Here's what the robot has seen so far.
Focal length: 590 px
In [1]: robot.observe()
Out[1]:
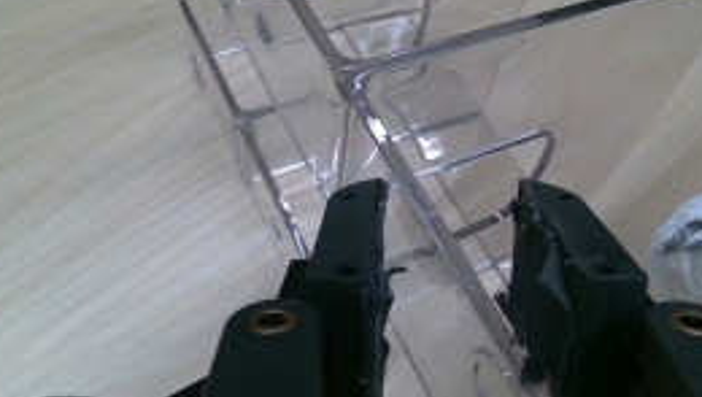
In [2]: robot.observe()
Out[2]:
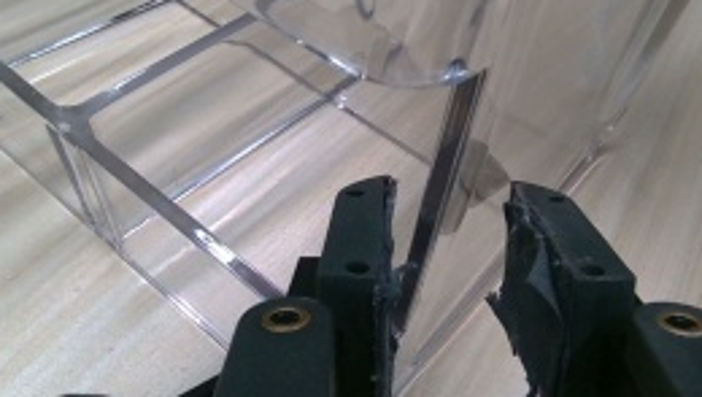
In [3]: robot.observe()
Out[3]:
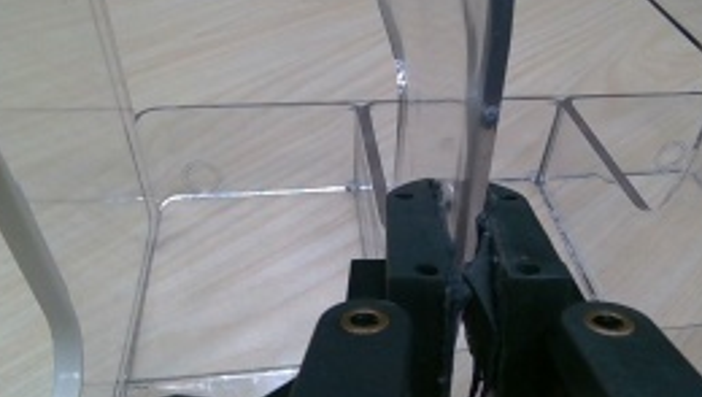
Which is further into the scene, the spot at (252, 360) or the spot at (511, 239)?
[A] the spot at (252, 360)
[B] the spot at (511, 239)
[A]

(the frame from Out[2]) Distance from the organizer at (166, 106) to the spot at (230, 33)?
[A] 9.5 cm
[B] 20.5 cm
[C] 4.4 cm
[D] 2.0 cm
[C]

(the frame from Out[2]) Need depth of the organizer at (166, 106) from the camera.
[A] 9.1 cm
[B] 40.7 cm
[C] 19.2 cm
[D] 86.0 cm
[C]

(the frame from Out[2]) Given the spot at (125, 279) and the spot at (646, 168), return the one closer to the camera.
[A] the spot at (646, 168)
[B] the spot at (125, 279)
[B]

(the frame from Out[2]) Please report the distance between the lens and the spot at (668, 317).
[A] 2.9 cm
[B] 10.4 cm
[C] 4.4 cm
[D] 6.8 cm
[D]

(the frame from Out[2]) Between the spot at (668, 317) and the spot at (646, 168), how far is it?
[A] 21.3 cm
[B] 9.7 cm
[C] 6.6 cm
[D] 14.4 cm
[D]

